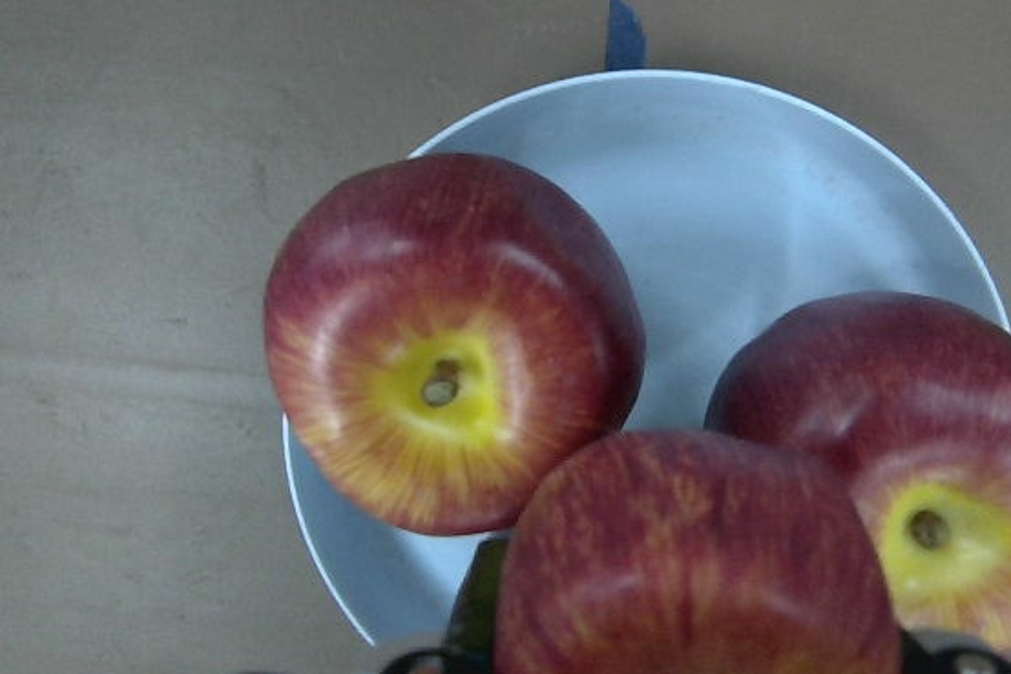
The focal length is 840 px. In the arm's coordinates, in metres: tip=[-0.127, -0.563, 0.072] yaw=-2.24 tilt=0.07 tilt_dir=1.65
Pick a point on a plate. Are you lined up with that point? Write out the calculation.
Plate: pixel (743, 203)
Going straight down, the gripper lands at: (645, 454)
Gap right in the picture ≈ 0.024 m
Gap up in the picture ≈ 0.069 m
Picture right, in the arm's axes = (cos(yaw), sin(yaw)) = (cos(-2.24), sin(-2.24)) = (-0.620, -0.784)
Picture up, in the arm's axes = (-sin(yaw), cos(yaw)) = (0.784, -0.620)
Move = gap right × picture right + gap up × picture up = 0.024 × (-0.620, -0.784) + 0.069 × (0.784, -0.620) = (0.039, -0.062) m
Target = tip + move = (-0.127, -0.563) + (0.039, -0.062) = (-0.088, -0.625) m
Distance to move = √(0.039² + (-0.062)²) = 0.073 m
Lined up (within 0.02 m)? 0.073 ≥ 0.02, so no
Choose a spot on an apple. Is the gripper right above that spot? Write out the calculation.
Apple: pixel (457, 331)
Going straight down, the gripper lands at: (645, 454)
Gap right in the picture ≈ -0.035 m
Gap up in the picture ≈ 0.050 m
Picture right, in the arm's axes = (cos(yaw), sin(yaw)) = (cos(-2.24), sin(-2.24)) = (-0.620, -0.784)
Picture up, in the arm's axes = (-sin(yaw), cos(yaw)) = (0.784, -0.620)
Move = gap right × picture right + gap up × picture up = -0.035 × (-0.620, -0.784) + 0.050 × (0.784, -0.620) = (0.061, -0.004) m
Target = tip + move = (-0.127, -0.563) + (0.061, -0.004) = (-0.066, -0.567) m
Distance to move = √(0.061² + (-0.004)²) = 0.061 m
Lined up (within 0.02 m)? 0.061 ≥ 0.02, so no
